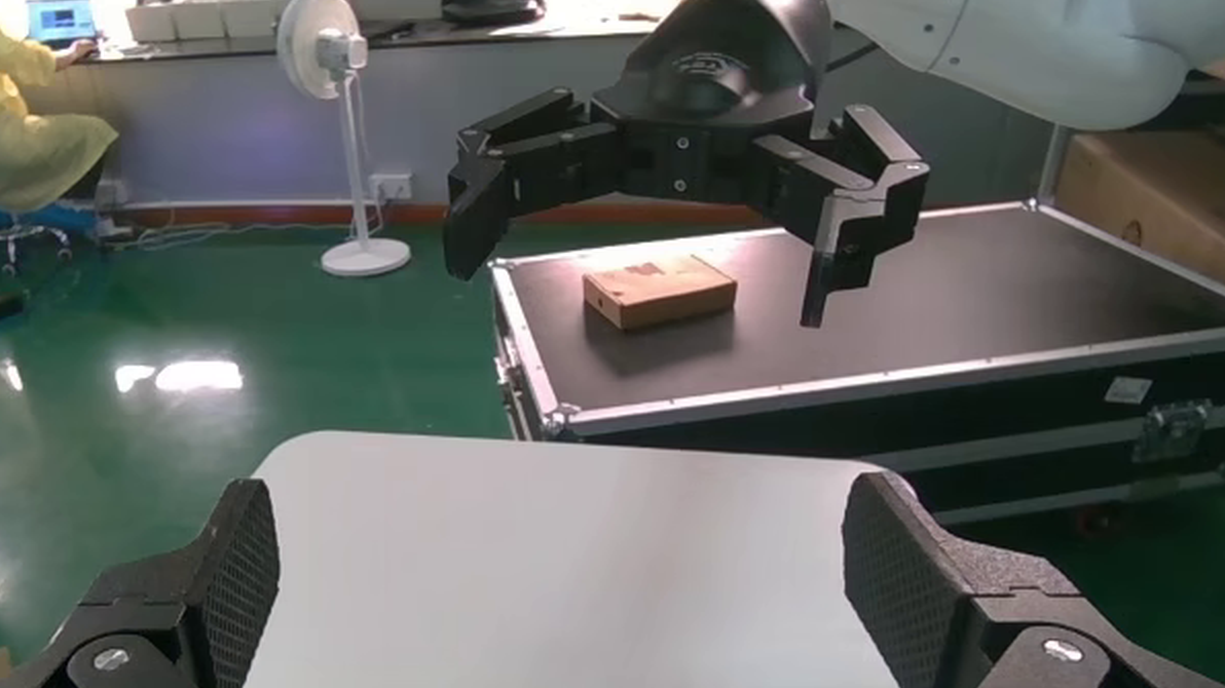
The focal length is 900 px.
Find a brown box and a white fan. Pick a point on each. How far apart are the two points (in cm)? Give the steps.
Brown box: at (660, 292), depth ≈ 161.3 cm
White fan: at (321, 46), depth ≈ 282.7 cm
Offset in the image plane ≈ 132.6 cm
Depth offset = 282.7 - 161.3 = 121.4 cm
Straight-line distance = √(offset in the image plane² + depth offset²) = √(132.6² + 121.4²) = 179.8 cm
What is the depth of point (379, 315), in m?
3.111
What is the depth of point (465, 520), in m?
0.763
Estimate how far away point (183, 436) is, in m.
2.477
